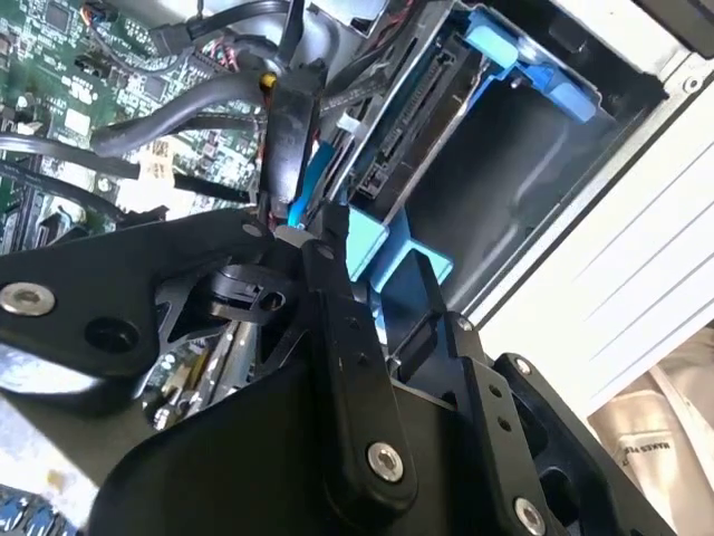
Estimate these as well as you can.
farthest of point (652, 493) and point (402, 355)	point (652, 493)
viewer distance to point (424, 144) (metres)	0.153
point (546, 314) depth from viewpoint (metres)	0.377
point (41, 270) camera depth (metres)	0.067
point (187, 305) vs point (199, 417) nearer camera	point (199, 417)
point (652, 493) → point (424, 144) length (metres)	0.540
